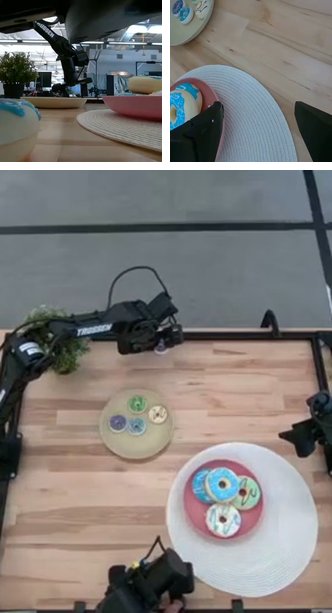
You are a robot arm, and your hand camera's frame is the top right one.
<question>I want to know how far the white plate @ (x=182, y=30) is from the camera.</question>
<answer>392 mm</answer>
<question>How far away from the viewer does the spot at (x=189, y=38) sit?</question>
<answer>349 mm</answer>
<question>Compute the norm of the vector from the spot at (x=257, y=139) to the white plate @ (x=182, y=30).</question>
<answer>342 mm</answer>
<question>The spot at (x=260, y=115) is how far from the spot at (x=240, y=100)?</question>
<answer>47 mm</answer>
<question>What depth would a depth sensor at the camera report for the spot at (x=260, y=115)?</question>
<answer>241 mm</answer>
